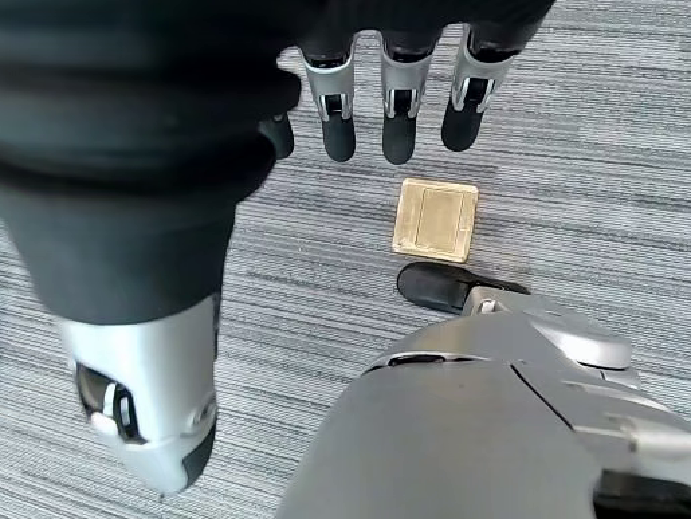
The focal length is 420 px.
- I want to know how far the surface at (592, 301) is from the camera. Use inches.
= 21.7
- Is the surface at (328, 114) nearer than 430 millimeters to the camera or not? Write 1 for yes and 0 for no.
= 1
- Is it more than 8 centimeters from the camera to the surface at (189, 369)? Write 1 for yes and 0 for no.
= 0
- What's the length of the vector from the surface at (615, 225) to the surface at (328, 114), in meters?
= 0.514
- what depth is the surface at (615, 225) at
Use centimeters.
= 54.2
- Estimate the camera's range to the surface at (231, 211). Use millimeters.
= 61
